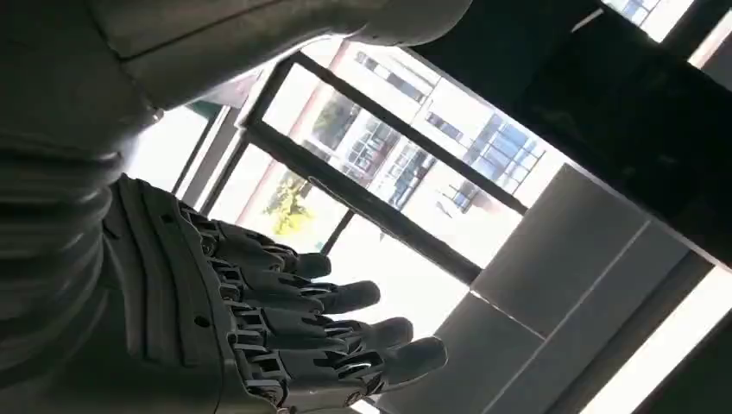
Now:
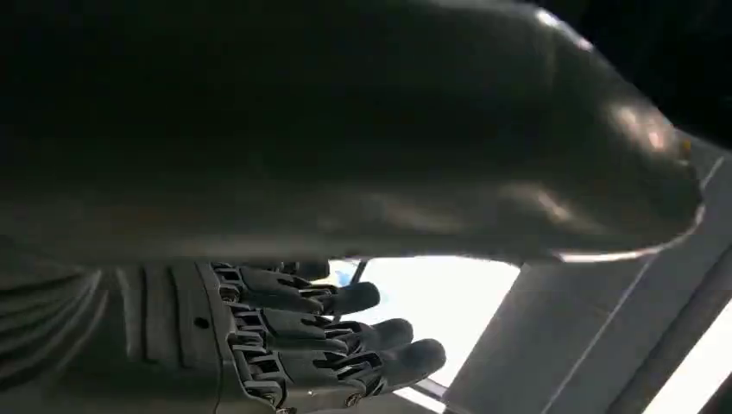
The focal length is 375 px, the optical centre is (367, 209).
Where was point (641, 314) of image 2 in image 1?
[572, 343]
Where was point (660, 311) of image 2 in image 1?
[589, 342]
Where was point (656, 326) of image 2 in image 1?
[583, 356]
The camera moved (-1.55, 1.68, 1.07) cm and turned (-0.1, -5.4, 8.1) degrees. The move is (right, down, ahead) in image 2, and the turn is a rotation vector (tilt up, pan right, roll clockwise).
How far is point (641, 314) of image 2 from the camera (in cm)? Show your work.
Match in image 1: (572, 343)
Lens distortion: small
With the camera's turn undone = (572, 343) rotated by (0.1, 5.4, -8.1) degrees = (639, 316)
Disparity in x = 639 - 641 = -2 px, too small to triangulate
Depth: about 266.8 cm
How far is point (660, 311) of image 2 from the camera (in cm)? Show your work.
Match in image 1: (589, 342)
Lens distortion: small
With the camera's turn undone = (589, 342) rotated by (0.1, 5.4, -8.1) degrees = (658, 313)
Disparity in x = 658 - 660 = -2 px, too small to triangulate
Depth: about 264.2 cm
